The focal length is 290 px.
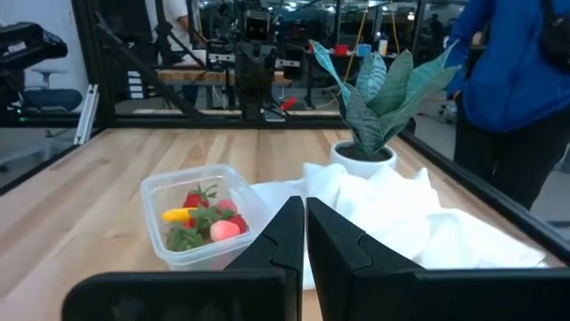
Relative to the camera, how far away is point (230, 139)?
66.7 centimetres

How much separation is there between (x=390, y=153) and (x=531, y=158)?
0.920 meters

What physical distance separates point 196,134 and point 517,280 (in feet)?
2.306

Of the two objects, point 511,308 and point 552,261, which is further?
point 552,261

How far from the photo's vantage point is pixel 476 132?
110.6cm

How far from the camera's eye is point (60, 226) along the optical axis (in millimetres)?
361

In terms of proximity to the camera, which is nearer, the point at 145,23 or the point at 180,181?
the point at 180,181

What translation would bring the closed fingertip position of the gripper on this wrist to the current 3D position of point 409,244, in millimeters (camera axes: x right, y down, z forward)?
(108, 62, 164)

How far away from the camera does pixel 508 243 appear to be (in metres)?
0.351

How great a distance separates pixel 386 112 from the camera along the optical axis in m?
0.373

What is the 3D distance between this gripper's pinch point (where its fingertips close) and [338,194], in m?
0.248

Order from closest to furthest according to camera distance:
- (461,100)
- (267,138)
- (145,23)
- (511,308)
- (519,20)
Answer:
(511,308) → (267,138) → (519,20) → (461,100) → (145,23)

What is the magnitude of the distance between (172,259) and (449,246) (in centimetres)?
26.7

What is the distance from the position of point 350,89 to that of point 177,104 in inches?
18.74

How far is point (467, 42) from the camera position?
1.092m

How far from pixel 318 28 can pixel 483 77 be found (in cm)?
332.3

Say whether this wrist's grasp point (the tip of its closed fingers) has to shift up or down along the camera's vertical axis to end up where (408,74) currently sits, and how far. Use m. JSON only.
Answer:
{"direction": "up", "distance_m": 0.118}

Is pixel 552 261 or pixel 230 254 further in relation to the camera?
pixel 552 261

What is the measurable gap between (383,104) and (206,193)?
0.874 ft

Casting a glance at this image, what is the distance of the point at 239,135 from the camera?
0.688m

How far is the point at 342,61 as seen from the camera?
3.780m

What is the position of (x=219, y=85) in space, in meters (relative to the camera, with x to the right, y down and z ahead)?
(-0.368, -0.423, 1.653)

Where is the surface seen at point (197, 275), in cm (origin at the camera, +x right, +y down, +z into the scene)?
(-1.0, 1.4, 3.4)

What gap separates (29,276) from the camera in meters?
0.286

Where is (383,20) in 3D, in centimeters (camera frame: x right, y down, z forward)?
(134.1, -187.6, 388.1)

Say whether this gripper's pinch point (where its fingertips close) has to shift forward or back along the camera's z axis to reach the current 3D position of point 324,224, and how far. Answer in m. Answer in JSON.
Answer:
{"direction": "back", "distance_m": 0.027}

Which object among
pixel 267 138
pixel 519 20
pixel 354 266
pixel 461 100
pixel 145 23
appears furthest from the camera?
pixel 145 23
